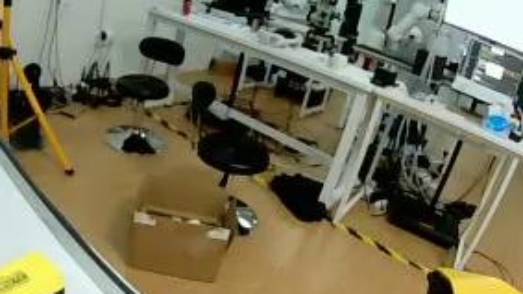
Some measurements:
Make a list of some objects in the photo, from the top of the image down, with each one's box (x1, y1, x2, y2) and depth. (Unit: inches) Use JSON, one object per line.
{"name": "white desk", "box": [148, 7, 373, 207], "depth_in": 67.5}
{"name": "black stool", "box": [105, 37, 185, 153], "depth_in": 84.4}
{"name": "cardboard box", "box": [126, 174, 235, 281], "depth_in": 50.6}

